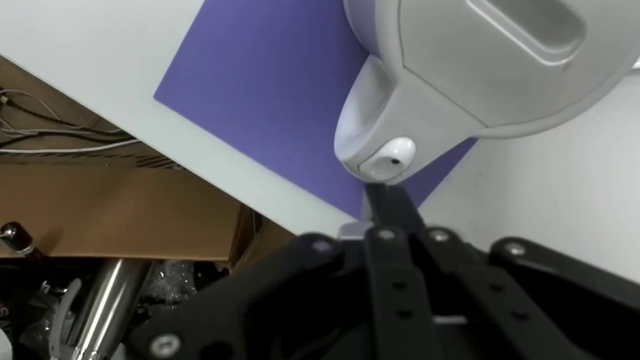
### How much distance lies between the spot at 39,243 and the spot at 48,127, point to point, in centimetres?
51.5 cm

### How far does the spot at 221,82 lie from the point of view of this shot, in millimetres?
391 mm

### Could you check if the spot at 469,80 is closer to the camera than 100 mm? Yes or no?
no

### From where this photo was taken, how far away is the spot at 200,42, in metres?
0.376 m

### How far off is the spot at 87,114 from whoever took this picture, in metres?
1.154 m

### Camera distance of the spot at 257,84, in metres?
0.392 m

